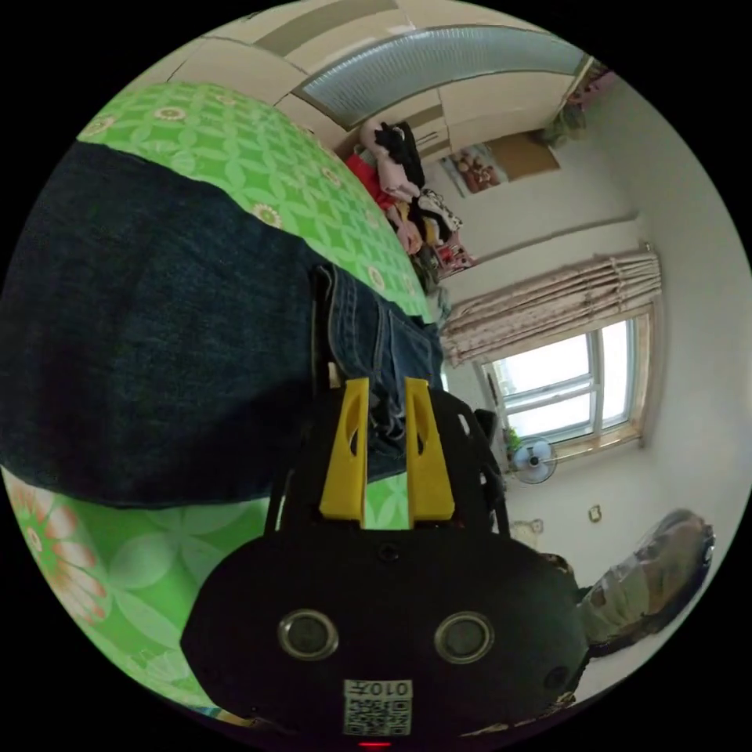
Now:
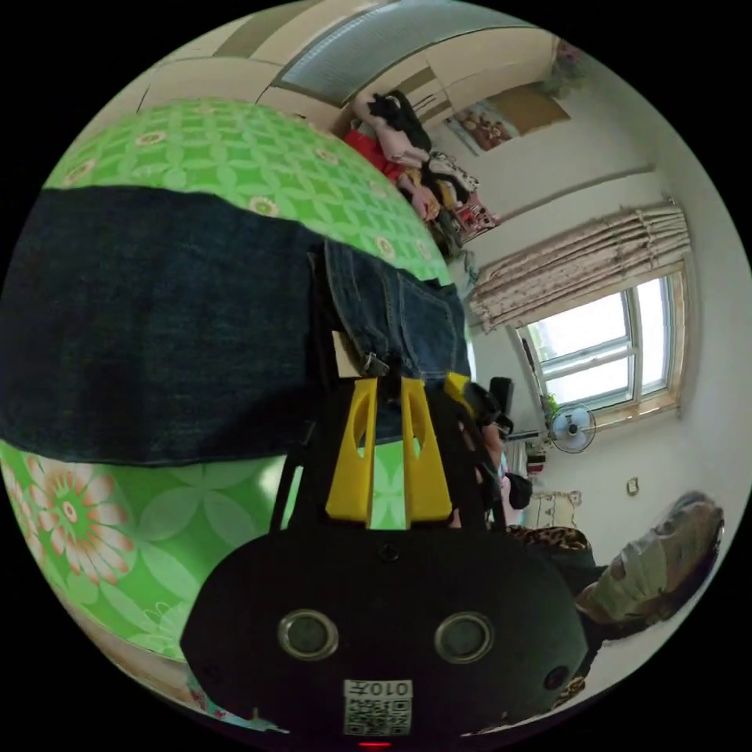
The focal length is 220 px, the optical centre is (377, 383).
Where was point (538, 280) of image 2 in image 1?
[507, 321]
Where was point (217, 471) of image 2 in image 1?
[197, 514]
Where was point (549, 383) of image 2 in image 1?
[511, 417]
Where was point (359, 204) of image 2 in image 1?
[355, 231]
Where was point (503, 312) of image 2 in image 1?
[471, 349]
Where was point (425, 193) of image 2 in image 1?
[410, 227]
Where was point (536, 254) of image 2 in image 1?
[508, 295]
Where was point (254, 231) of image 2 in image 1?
[256, 240]
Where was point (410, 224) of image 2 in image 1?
[397, 257]
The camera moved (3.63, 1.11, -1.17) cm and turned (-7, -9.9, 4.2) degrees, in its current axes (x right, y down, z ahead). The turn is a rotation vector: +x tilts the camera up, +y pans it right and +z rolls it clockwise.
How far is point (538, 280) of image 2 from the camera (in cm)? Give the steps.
In image 1: (507, 321)
Lens distortion: too large to triangulate
Depth by eye ≈ 135.7 cm
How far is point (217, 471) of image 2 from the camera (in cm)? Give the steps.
In image 1: (197, 514)
Lens distortion: too large to triangulate
Depth by eye ≈ 14.7 cm
